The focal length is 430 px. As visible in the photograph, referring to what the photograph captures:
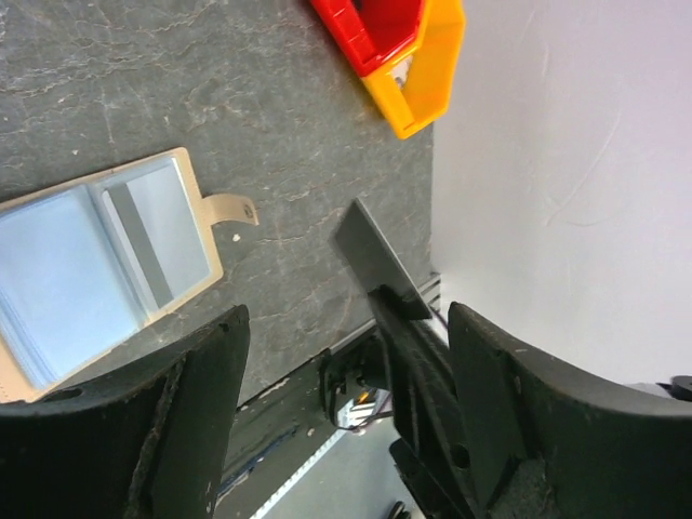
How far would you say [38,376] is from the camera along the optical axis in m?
0.230

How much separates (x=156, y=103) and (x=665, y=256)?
693 millimetres

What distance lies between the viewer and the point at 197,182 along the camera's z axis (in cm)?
31.1

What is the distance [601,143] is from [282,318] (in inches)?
21.62

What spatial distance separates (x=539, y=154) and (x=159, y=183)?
0.601 meters

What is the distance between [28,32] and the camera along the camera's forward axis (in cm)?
21.3

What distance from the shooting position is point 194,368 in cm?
9.7

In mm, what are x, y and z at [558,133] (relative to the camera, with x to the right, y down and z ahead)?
(323, -200, 660)

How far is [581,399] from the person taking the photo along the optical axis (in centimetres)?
6.6

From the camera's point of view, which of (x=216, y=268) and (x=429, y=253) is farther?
(x=429, y=253)

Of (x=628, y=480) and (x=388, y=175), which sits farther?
(x=388, y=175)

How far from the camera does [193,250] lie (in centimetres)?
30.6

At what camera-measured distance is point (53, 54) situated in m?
0.223

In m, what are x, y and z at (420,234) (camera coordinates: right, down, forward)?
(0.113, -0.045, 0.713)

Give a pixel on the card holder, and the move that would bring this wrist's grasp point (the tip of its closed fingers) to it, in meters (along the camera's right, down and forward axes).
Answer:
(103, 265), offset (-0.145, -0.017, 0.099)

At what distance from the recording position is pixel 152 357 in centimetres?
9.7

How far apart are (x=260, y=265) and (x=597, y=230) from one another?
54.9 cm

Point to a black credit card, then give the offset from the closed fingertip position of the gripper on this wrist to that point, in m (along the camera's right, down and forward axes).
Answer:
(373,254), offset (0.012, -0.022, 0.045)
